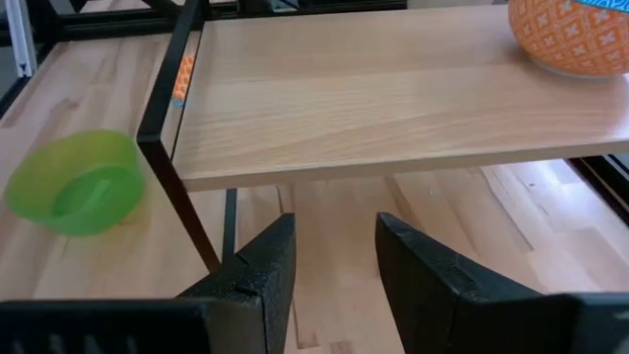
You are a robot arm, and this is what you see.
Distance from camera to the spot at (189, 10) minus distance to the spot at (266, 182): what is it? [millimetres] Use a full sentence.
=> Along the optical axis, the spot at (189, 10) lies beyond the spot at (266, 182) by 60 millimetres.
What's the distance to the spot at (391, 58) from the camera position? [millimetres] Use a full sentence.
=> The spot at (391, 58) sits 262 millimetres from the camera.
Depth reading at the spot at (190, 189)? [millimetres] Use a full sentence.
=> Seen from the camera, the spot at (190, 189) lies at a depth of 185 millimetres.
Which is nearest the camera out of the spot at (456, 110) and the spot at (32, 80)? Use a full sentence.
=> Looking at the spot at (456, 110) and the spot at (32, 80), the camera sits closer to the spot at (456, 110).
What's the camera's distance to the spot at (105, 179)? [millimetres] Use a full sentence.
=> The camera's distance to the spot at (105, 179) comes out to 371 millimetres.
Distance from the spot at (189, 10) to the spot at (266, 182)? [millimetres] Use a full sentence.
=> The distance from the spot at (266, 182) to the spot at (189, 10) is 158 millimetres.
In three-dimensional space, how far apart are the spot at (105, 179) and the spot at (32, 80)? [millimetres] Use a full sentence.
=> The Euclidean distance from the spot at (105, 179) to the spot at (32, 80) measures 298 millimetres.
